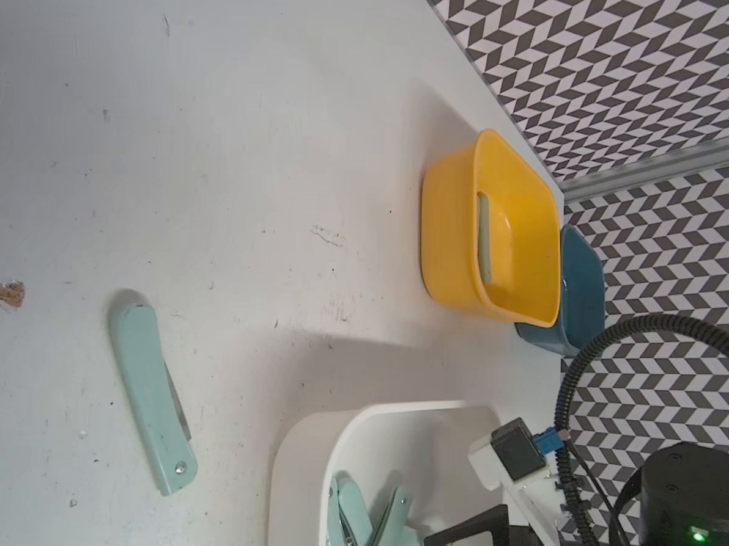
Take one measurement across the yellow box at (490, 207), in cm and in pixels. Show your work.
Actual size ≈ 17.7 cm
Edges: (490, 129), (490, 316)
Size in pixels = 316 − 129 = 187 px
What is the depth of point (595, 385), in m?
0.790
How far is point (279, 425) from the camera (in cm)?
29.7
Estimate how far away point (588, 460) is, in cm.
78.3
